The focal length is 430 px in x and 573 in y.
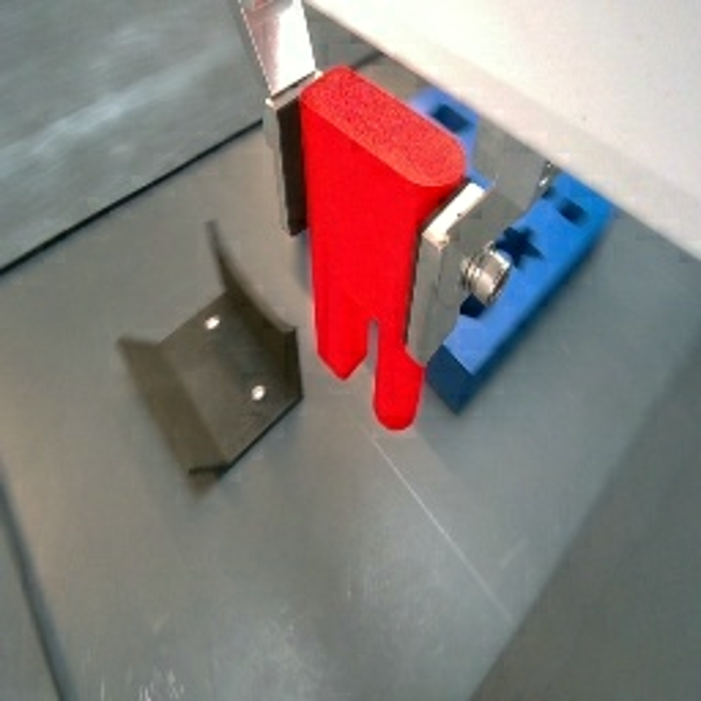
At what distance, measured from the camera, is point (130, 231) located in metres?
0.47

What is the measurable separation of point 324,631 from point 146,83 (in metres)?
0.48

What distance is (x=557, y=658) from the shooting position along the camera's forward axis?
258 mm

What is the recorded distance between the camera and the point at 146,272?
1.446 ft

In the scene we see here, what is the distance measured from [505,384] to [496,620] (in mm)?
151

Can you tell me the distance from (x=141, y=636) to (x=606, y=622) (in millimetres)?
302

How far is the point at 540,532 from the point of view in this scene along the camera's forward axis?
1.062 feet

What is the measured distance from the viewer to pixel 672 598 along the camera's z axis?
24.8 centimetres

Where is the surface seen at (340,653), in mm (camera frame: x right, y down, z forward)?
(-1, 154, 288)

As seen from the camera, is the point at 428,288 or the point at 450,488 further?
the point at 450,488

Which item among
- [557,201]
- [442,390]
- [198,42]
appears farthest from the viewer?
[198,42]

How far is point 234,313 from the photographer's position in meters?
0.41

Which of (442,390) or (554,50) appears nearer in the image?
(554,50)

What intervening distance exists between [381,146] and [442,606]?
0.26 m

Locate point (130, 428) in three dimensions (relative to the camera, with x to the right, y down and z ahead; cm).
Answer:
(-18.1, 5.0, 36.2)

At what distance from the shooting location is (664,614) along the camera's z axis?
243mm

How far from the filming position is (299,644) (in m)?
0.29

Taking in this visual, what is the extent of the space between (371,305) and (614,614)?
9.26 inches

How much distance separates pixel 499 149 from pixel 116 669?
1.077 feet

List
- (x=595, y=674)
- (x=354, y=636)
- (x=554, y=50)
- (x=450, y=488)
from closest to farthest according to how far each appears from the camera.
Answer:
(x=554, y=50) → (x=595, y=674) → (x=354, y=636) → (x=450, y=488)

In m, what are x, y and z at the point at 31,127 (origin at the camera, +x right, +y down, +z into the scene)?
(-0.325, -0.175, 0.443)

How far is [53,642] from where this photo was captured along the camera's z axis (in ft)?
0.95

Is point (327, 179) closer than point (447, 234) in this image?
No
